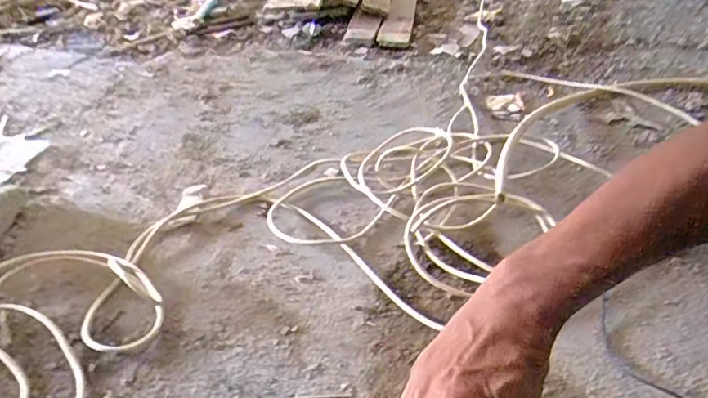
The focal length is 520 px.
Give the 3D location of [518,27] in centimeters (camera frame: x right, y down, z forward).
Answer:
(53.5, -54.9, 167.0)

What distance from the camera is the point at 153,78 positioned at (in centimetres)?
157.5

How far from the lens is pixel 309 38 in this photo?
173.0 centimetres

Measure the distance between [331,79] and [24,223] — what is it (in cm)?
79.6

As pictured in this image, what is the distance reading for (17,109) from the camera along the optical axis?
1487mm

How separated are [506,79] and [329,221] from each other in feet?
2.361

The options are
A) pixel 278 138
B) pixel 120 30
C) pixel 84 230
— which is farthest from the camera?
pixel 120 30

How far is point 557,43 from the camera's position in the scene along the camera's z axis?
157.7 cm

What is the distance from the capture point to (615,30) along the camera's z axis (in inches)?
64.64

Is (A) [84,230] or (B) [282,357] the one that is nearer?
(B) [282,357]

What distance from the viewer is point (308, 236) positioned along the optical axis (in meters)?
1.008

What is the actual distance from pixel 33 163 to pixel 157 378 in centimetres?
72.4

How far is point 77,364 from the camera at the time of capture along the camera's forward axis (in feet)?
2.727

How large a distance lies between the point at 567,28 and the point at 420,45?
0.480 meters

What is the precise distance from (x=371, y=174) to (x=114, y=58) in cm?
103.6

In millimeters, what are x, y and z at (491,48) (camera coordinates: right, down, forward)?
(422, -452, 1576)

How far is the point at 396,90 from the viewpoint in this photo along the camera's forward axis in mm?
1423

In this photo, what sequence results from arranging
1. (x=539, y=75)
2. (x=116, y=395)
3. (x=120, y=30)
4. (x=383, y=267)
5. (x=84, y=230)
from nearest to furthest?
1. (x=116, y=395)
2. (x=383, y=267)
3. (x=84, y=230)
4. (x=539, y=75)
5. (x=120, y=30)

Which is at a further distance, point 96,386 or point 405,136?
point 405,136

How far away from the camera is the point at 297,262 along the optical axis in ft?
3.177

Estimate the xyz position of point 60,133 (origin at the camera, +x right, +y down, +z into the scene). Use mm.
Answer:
(-698, -151, 1384)

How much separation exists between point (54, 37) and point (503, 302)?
1988mm

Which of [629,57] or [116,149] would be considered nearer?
[116,149]
